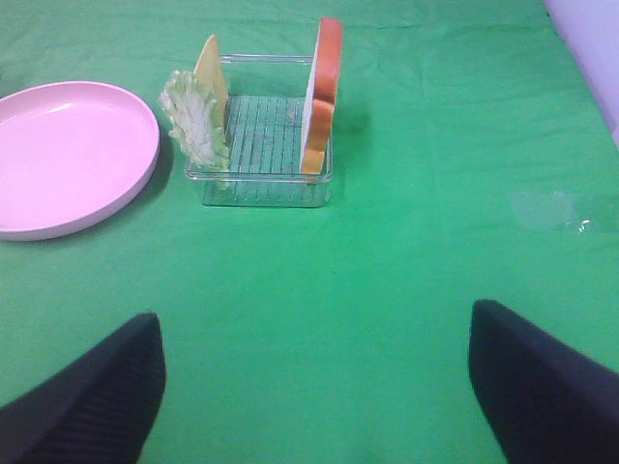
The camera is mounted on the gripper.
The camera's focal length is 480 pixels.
Q1. From the tips of the fingers, how far forward along the approach axis is the thin yellow cheese at 213,64? Round it. Use a full sentence.
A1. The remaining forward travel before the fingers are even with the thin yellow cheese at 213,64 is 0.44 m.

Q2. Give the lateral move that would center the gripper on the thin yellow cheese at 213,64. Round it. Use a full sentence.
A2. The horizontal offset in the image from the tool tip to the thin yellow cheese at 213,64 is 0.09 m left.

Q3. In the eye-in-hand camera, how far vertically is the thin yellow cheese at 213,64 from the gripper's approach line? Round it. Use a full sentence.
A3. Looking through the wrist camera, the vertical separation between the gripper's forward line and the thin yellow cheese at 213,64 is 0.04 m up.

